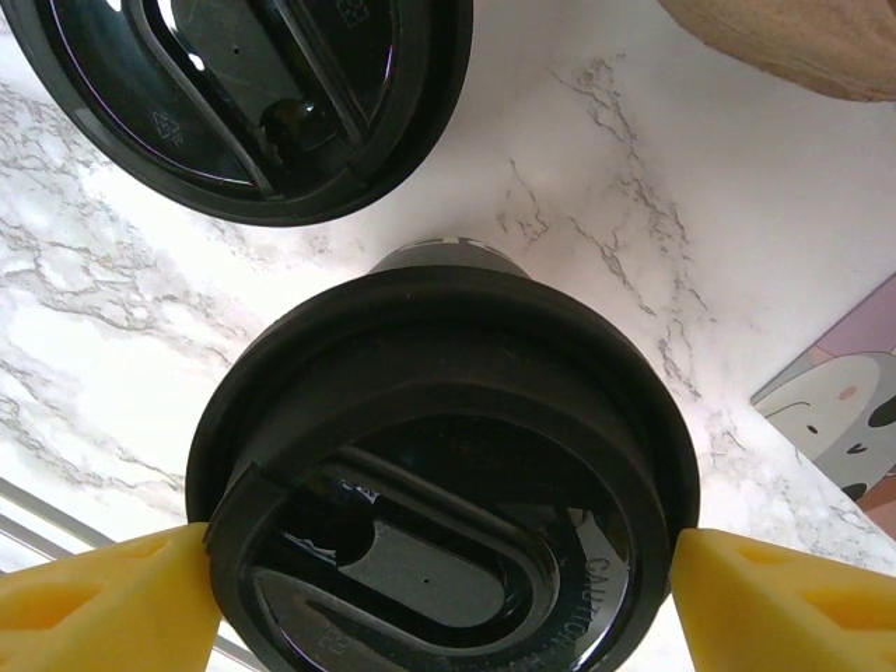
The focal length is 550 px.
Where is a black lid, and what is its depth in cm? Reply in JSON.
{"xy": [272, 112], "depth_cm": 10.6}
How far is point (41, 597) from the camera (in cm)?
7.0
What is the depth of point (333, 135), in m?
0.107
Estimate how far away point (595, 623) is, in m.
0.092
